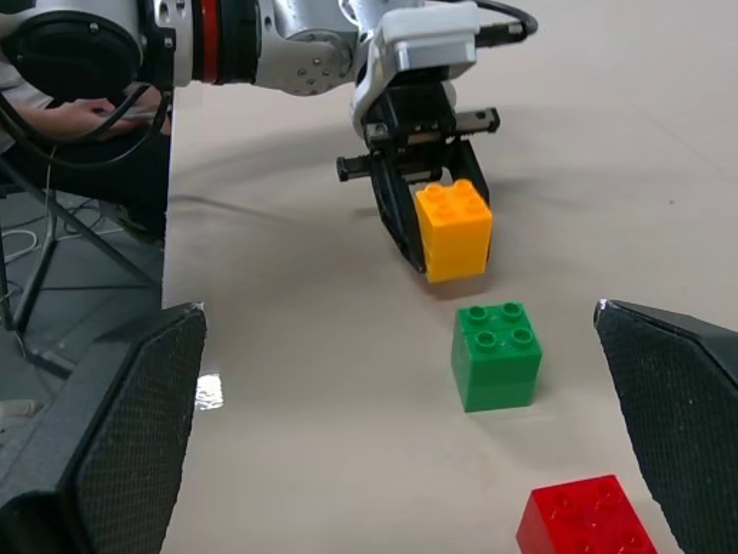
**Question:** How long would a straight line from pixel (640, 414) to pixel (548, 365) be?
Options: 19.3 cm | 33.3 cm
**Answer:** 19.3 cm

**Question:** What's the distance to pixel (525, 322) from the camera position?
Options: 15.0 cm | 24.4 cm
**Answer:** 24.4 cm

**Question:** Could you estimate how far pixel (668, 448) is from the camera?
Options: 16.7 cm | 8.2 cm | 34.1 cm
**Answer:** 8.2 cm

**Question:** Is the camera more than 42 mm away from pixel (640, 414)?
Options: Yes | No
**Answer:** Yes

